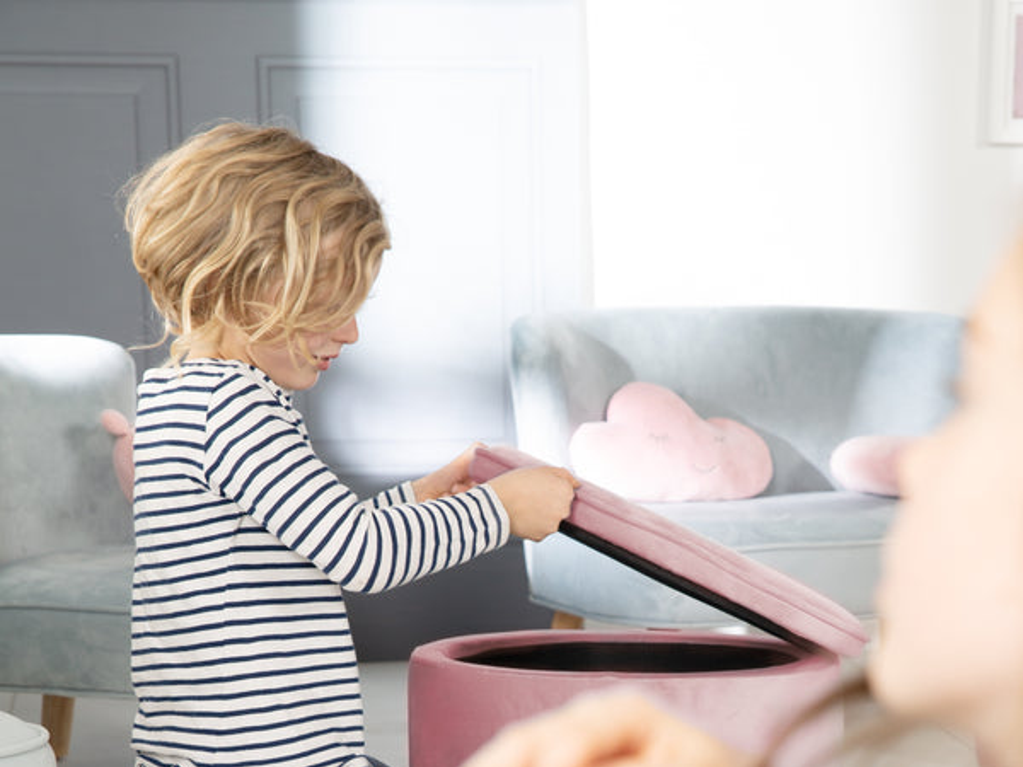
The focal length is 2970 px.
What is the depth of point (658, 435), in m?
4.070
